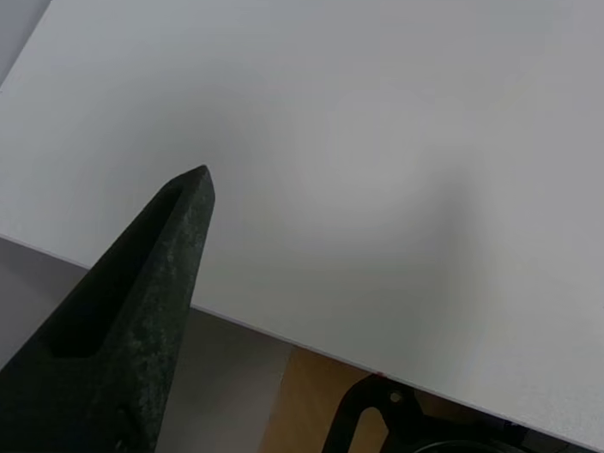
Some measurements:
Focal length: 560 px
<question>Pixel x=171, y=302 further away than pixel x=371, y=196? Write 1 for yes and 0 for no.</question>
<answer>0</answer>
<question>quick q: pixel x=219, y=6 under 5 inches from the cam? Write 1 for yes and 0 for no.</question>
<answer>0</answer>
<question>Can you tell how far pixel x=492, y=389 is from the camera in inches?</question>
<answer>approx. 7.1 inches</answer>
